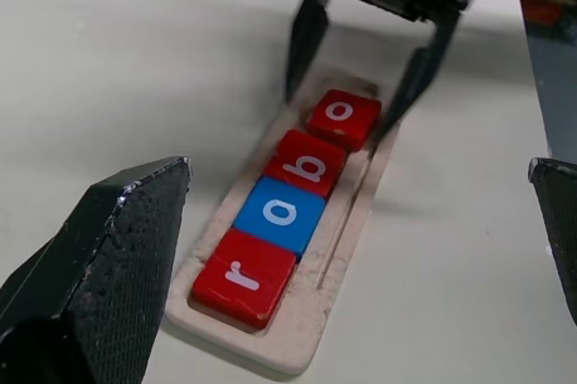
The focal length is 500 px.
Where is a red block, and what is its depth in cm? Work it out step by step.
Position in the image: (245, 276)
Opposite edges: (208, 260), (281, 294)
Apparent span = √((281 - 208)² + (294 - 260)²) = 81 px
Actual span ≈ 3.3 cm
Depth = focal length · actual span / apparent span = 500 · 3.3 / 81 = 20.4 cm
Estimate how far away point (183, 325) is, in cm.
18.9
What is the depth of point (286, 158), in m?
0.248
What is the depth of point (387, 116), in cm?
26.4
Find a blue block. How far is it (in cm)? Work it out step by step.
Position in the image: (281, 213)
Opposite edges: (249, 198), (313, 230)
Apparent span = √((313 - 249)² + (230 - 198)²) = 72 px
Actual span ≈ 3.3 cm
Depth = focal length · actual span / apparent span = 500 · 3.3 / 72 = 22.9 cm
